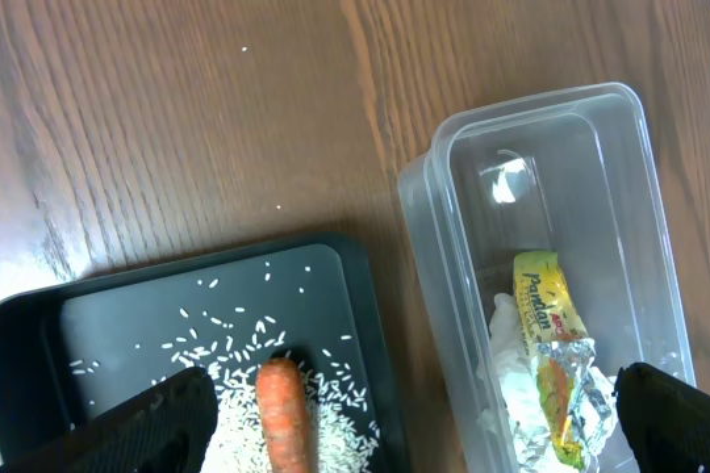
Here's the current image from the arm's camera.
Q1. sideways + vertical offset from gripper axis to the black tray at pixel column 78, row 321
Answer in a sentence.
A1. The sideways and vertical offset from the gripper's axis to the black tray at pixel column 78, row 321 is 189mm to the left and 75mm down.

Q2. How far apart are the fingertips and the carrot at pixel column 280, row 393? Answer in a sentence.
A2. Measured at the fingertips, my distance to the carrot at pixel column 280, row 393 is 181mm.

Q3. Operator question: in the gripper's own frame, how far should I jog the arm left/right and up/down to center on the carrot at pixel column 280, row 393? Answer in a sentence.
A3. In the gripper's frame, pointing the fingers straight at the carrot at pixel column 280, row 393 calls for a shift of 77mm to the left and 120mm down.

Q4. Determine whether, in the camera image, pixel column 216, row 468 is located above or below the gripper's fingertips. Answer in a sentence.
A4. In the camera image, pixel column 216, row 468 is below the gripper's fingertips.

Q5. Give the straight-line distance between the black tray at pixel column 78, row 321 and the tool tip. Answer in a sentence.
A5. The distance separating the black tray at pixel column 78, row 321 from the fingertips is 237mm.

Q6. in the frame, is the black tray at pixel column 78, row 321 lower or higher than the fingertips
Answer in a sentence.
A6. In the frame, the black tray at pixel column 78, row 321 appears higher than the fingertips.

